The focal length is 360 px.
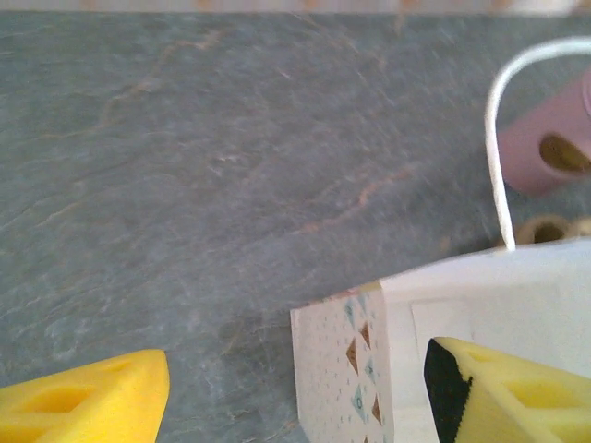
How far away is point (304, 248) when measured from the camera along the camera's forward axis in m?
0.42

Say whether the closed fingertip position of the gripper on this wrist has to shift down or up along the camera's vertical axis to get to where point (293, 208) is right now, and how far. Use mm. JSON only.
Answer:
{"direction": "up", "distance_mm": 52}

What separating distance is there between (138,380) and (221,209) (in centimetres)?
34.6

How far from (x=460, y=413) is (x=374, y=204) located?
0.38 m

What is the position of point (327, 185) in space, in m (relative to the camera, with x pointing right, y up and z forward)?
(0.044, 0.044, 0.440)

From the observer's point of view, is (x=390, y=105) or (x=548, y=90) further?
(x=548, y=90)

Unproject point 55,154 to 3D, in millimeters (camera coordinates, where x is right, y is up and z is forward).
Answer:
(-269, 78, 412)

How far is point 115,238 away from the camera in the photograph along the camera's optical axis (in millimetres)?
396

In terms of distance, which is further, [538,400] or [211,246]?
[211,246]

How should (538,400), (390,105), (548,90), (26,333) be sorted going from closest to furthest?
(538,400) < (26,333) < (390,105) < (548,90)

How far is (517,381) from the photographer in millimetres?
70

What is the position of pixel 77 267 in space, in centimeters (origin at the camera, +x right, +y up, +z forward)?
(-22.7, -4.8, 38.3)

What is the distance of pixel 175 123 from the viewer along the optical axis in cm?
43.9

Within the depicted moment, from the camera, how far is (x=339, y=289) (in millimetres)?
410

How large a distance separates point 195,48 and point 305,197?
9.67 inches

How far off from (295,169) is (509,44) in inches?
15.25

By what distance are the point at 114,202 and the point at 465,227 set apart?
41.8 cm

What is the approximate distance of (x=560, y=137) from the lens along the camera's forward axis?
0.38 metres

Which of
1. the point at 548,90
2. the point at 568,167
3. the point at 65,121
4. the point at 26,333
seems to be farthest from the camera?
the point at 548,90

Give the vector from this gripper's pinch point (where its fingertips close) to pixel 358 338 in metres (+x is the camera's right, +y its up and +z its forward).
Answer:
(0.033, -0.024, 0.092)

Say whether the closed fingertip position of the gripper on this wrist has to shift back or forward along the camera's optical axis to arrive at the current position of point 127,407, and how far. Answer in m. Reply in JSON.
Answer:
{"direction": "back", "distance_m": 0.020}

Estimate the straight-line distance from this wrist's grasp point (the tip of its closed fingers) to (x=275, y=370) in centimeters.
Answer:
31.1

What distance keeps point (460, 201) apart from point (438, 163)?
56 millimetres

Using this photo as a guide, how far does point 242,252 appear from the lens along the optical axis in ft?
1.34

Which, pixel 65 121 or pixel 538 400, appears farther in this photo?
pixel 65 121

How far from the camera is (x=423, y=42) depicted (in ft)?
1.69

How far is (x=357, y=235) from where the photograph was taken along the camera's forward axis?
42.8 cm
